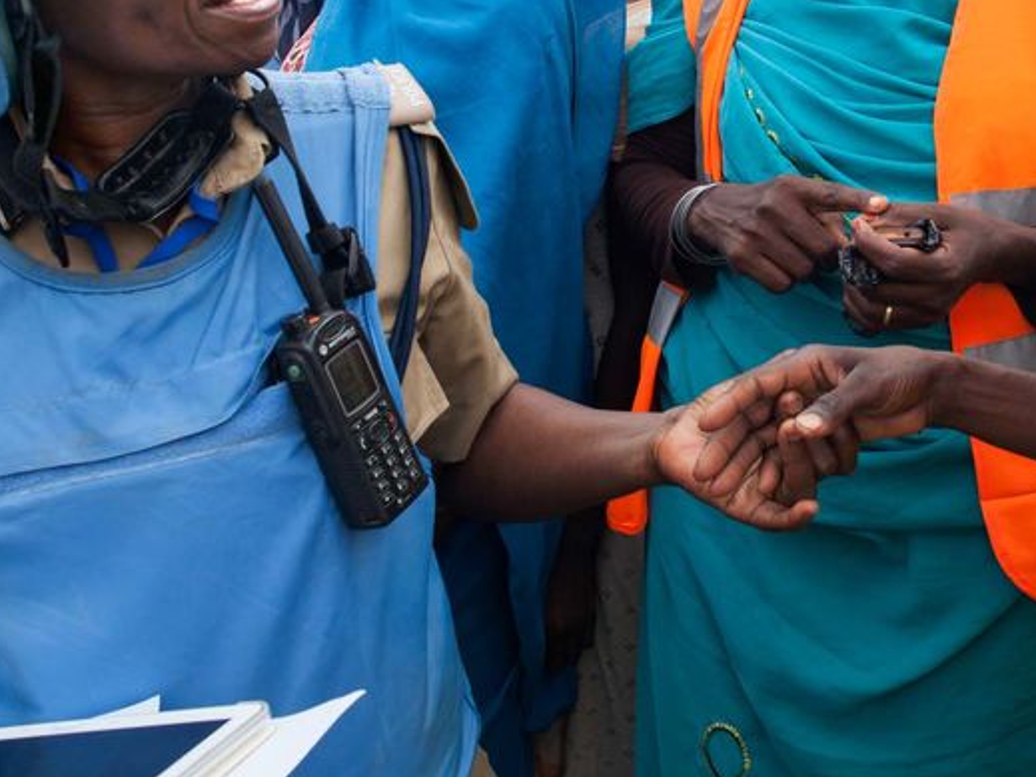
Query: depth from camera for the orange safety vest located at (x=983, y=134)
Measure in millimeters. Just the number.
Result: 1490
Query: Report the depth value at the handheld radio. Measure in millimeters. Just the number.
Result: 1062
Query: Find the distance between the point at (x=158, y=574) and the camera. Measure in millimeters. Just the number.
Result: 1014
